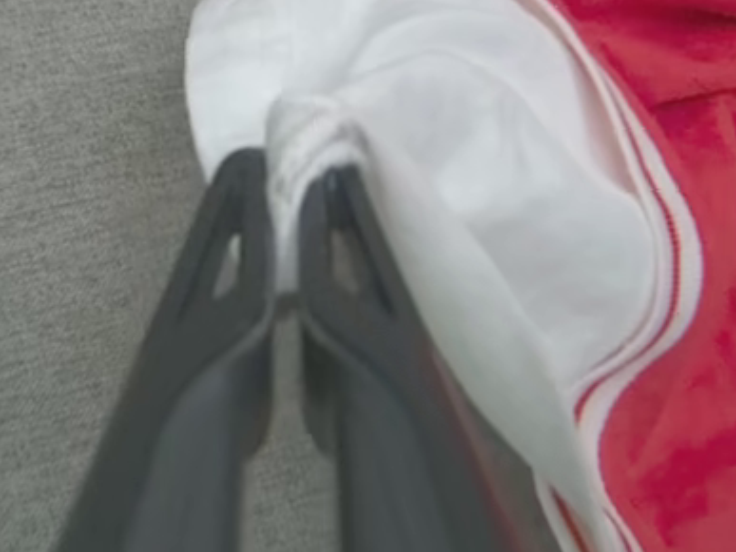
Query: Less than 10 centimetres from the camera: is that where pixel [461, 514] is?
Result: yep
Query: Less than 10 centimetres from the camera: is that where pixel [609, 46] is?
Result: nope
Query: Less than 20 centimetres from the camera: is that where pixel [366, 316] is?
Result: yep
